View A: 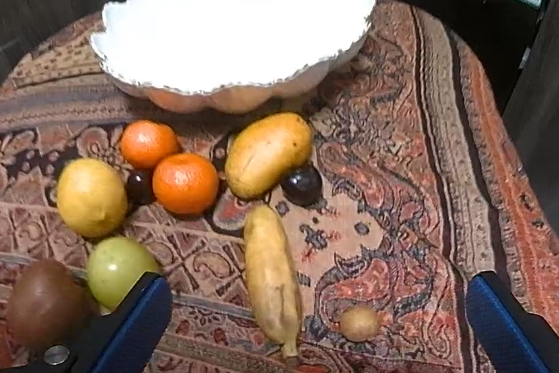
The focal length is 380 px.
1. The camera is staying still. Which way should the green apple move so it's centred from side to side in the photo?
right
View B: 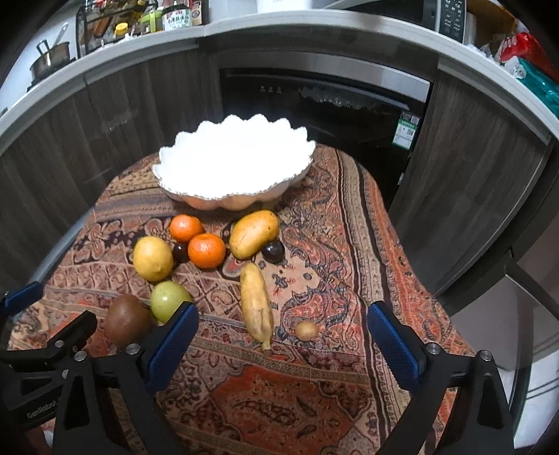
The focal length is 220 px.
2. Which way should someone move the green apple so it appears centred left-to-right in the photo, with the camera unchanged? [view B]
right
